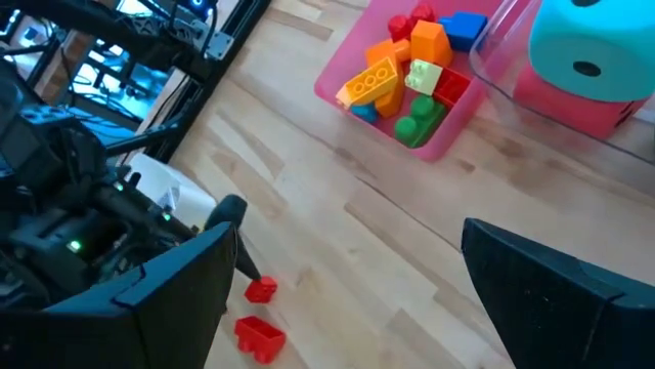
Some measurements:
With the gripper as reference, the red die @ x=573, y=103 sits to the right.
For the fingertips to be even with the red die @ x=573, y=103, the arm must advance 6.9 inches.
To line the gripper up with the red die @ x=573, y=103 in its own frame, it must move 0.9 inches up.
